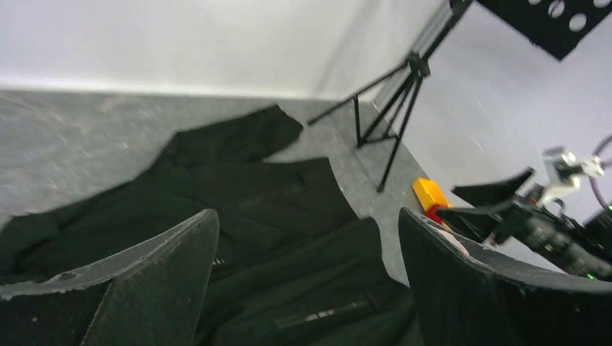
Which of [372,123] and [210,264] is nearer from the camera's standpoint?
[210,264]

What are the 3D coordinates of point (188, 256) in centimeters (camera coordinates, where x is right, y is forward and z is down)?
(-4.3, 11.0, 2.9)

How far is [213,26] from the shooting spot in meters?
0.681

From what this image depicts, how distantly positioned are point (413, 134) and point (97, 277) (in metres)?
1.052

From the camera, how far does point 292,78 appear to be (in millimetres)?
899

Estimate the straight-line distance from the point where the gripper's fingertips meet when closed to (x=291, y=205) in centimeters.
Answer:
51.7

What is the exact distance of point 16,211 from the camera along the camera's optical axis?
0.461 metres

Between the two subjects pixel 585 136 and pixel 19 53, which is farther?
pixel 585 136

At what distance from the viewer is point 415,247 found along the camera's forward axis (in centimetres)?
12.2

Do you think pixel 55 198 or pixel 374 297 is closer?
pixel 55 198

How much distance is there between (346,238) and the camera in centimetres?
64.6

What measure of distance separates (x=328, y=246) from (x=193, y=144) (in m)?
0.330

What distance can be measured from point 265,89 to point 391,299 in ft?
2.059

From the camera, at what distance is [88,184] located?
52.8 cm

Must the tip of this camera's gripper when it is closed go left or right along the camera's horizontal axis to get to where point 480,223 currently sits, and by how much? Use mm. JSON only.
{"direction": "right", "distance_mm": 237}

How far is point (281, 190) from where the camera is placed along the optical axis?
0.678m

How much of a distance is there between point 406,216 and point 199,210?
0.460 metres

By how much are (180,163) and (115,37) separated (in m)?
0.299

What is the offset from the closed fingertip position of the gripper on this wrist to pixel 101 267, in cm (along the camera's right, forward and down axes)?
(-5.2, -6.9, 0.6)

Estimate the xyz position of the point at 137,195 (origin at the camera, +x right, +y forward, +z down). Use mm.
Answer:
(-268, 480, 34)

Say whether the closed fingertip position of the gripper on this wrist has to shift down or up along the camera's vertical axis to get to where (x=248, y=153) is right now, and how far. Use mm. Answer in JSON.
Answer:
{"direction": "up", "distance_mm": 62}

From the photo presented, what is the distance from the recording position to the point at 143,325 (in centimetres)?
8.2

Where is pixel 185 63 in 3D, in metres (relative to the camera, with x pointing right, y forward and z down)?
(-0.291, 0.719, -0.257)

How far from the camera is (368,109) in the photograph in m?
1.095

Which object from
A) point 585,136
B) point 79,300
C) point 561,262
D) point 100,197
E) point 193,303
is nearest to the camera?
point 79,300

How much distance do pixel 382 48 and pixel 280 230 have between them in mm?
671

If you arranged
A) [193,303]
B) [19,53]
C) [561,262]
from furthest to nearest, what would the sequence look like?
[19,53] → [561,262] → [193,303]
